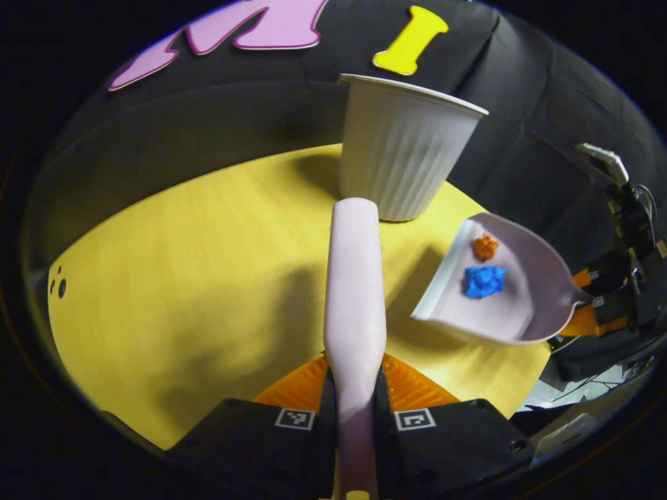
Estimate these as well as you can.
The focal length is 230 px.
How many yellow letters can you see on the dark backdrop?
One
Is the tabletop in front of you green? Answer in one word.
No
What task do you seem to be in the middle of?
Cleaning up with a dustpan
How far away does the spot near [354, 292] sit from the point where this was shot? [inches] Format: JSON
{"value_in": 4.7}
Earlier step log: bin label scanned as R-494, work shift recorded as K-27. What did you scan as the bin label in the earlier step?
R-494
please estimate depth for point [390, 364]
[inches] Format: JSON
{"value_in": 4.5}
